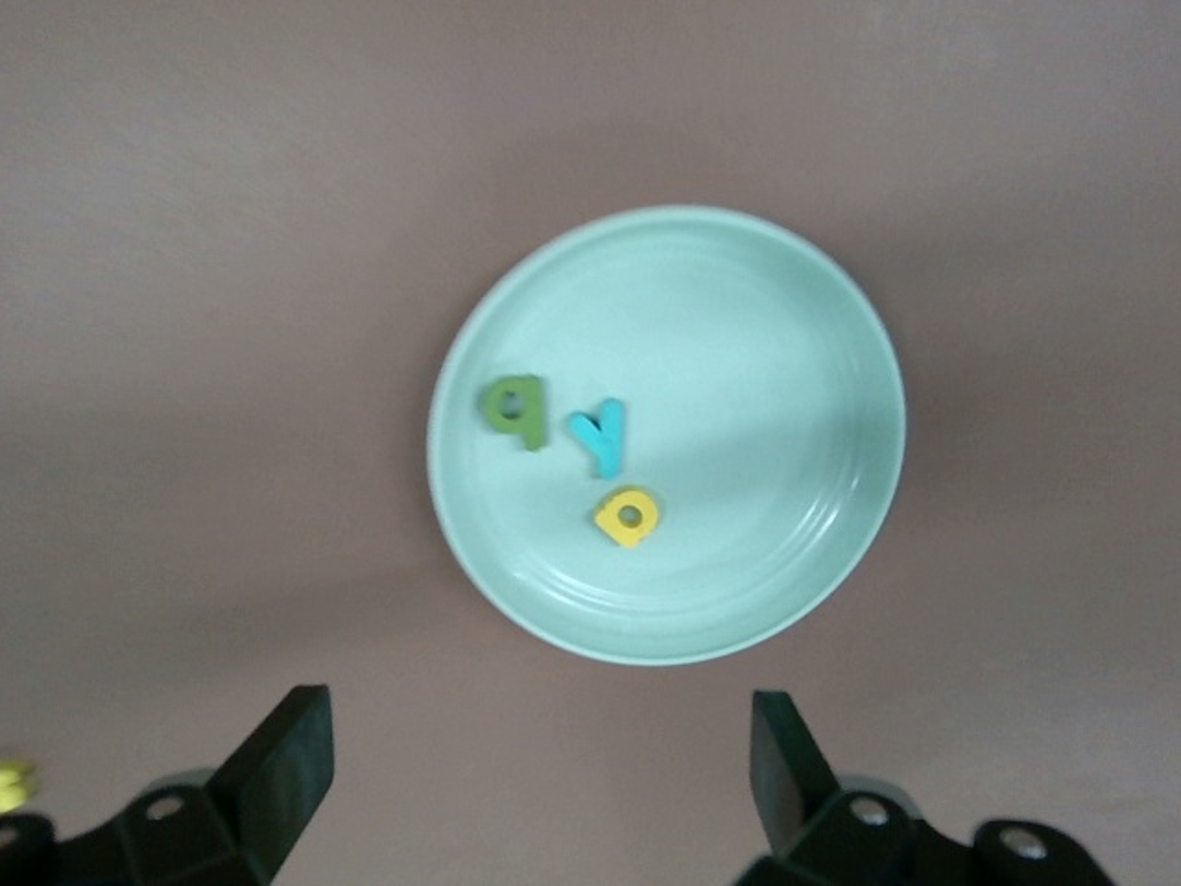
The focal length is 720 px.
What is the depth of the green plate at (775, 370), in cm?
29.8
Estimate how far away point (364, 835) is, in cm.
38.3
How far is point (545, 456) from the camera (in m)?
0.32
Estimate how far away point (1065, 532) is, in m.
0.35
